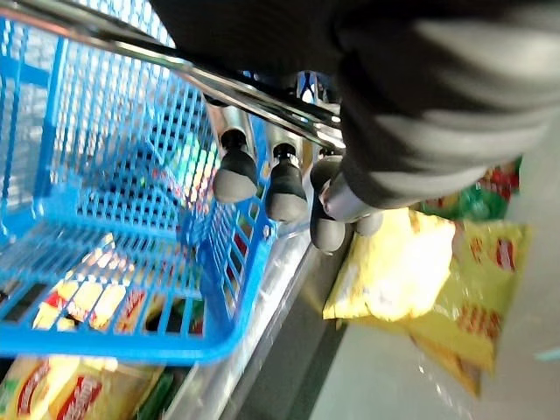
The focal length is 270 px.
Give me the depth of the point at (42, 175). approx. 14 in
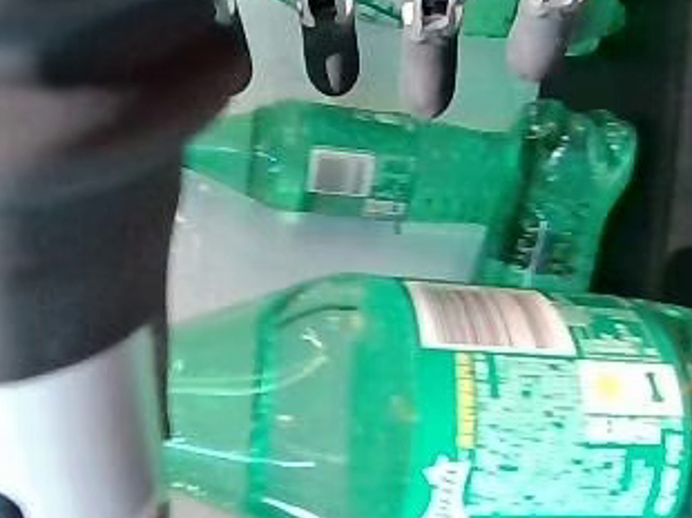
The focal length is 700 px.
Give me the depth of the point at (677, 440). approx. 6 in
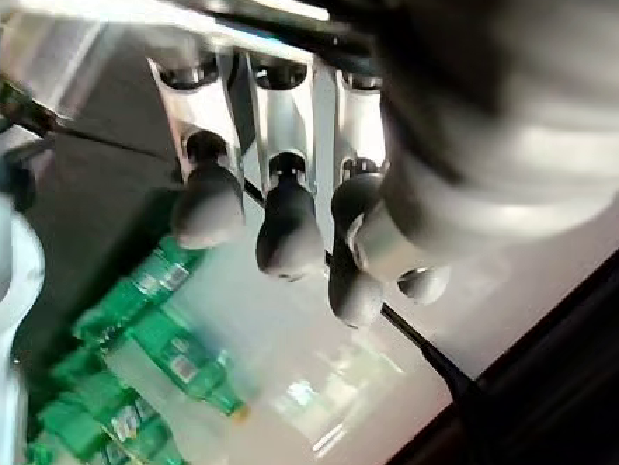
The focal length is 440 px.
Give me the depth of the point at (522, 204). approx. 3 in
